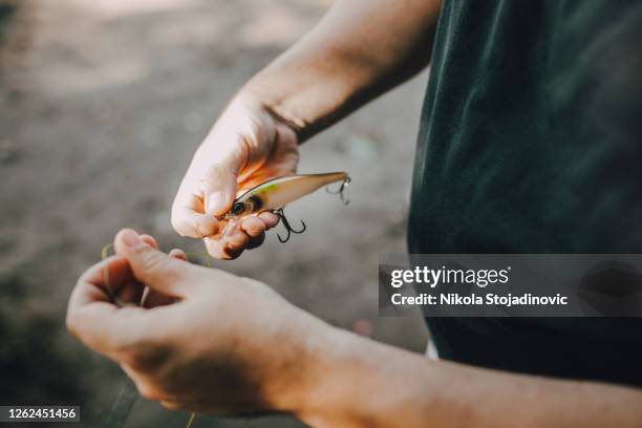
Question: Could you check if the fishing lure located at column 281, row 197 is closer to the camera than 1000 mm? Return a boolean.
Answer: true

Question: Find the depth of the spot at column 514, row 13. Give it in mm.
Answer: 435

Question: If I'm looking through this camera, how far away is the spot at column 501, row 189, in mm?
Answer: 455

Question: Compute the depth of the spot at column 473, row 148 in camera coordinates. Give it in mm.
Answer: 472

